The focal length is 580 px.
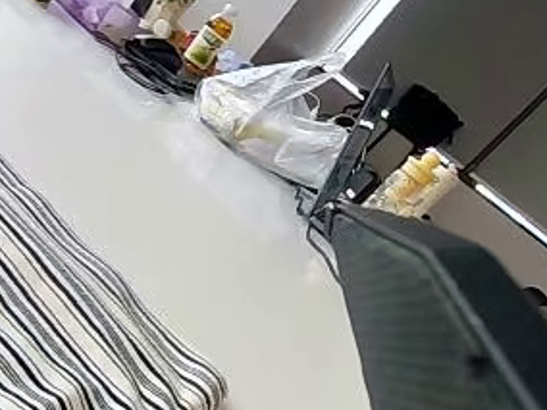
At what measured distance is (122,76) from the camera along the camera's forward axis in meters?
0.789

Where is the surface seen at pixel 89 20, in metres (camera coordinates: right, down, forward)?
(-0.291, -0.296, 0.888)

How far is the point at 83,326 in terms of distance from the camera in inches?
10.89

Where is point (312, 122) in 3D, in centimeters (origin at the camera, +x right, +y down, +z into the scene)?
(6.0, -13.2, 94.9)

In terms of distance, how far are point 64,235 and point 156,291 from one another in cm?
7.1

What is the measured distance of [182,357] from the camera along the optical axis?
32.6cm

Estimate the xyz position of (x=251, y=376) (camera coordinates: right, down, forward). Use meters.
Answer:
(-0.015, 0.107, 0.373)

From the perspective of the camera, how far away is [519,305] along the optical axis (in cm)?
7.2

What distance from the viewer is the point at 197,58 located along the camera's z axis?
1173 mm

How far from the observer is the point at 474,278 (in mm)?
75

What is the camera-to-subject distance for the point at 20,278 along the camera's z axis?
27.2cm

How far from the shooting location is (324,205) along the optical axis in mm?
897

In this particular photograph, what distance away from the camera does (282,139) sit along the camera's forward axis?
3.116 feet
